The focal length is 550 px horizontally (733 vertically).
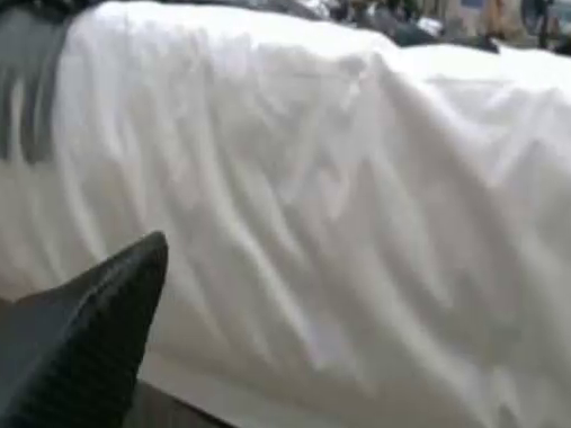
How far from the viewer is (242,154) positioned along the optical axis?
19.51 inches

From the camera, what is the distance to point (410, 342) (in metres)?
0.397

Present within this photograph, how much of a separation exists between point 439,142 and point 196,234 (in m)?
0.236

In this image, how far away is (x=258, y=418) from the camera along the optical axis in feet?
1.655

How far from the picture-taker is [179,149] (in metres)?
0.536

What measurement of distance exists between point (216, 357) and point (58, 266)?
24.2 centimetres

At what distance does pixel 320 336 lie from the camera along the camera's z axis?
445mm

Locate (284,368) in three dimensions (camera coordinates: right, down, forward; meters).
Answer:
(0.001, 0.100, 0.472)

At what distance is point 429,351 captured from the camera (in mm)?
388

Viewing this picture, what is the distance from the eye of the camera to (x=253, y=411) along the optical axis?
1.662 ft

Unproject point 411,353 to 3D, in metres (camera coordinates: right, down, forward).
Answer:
(0.094, 0.077, 0.397)

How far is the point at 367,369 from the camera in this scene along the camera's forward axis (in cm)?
42.0

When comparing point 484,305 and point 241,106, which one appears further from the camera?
point 241,106

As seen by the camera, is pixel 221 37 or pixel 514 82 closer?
pixel 514 82

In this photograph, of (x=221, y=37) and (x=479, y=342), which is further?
(x=221, y=37)

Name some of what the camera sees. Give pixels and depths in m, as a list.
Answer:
- white bedsheet (448, 210): 0.383 m

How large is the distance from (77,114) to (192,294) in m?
0.216
